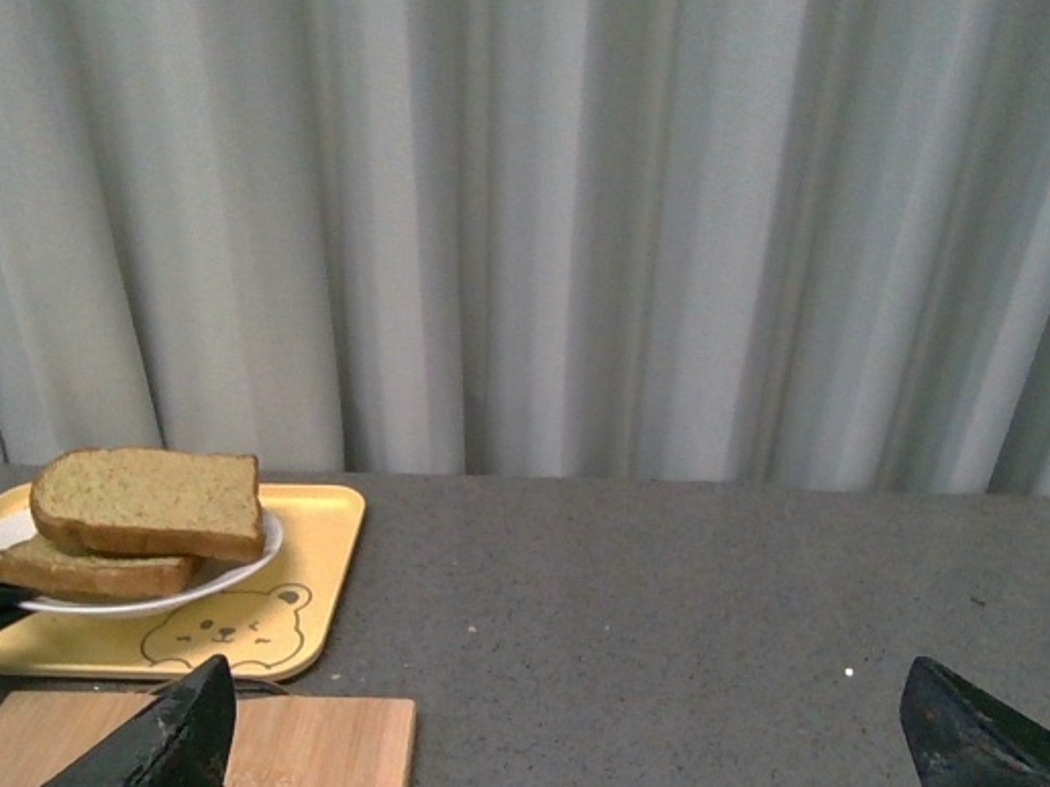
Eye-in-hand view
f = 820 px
Quick question, how long is the top slice? In cm, please. Return JSON. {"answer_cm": 14.5}
In three-dimensional space, how far apart are the top slice at (x=105, y=500) and the round white plate at (x=219, y=575)? In cm, please. Return JSON. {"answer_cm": 8.8}
The round white plate is how far from the camera? In cm, please. Return JSON. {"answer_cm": 53.8}
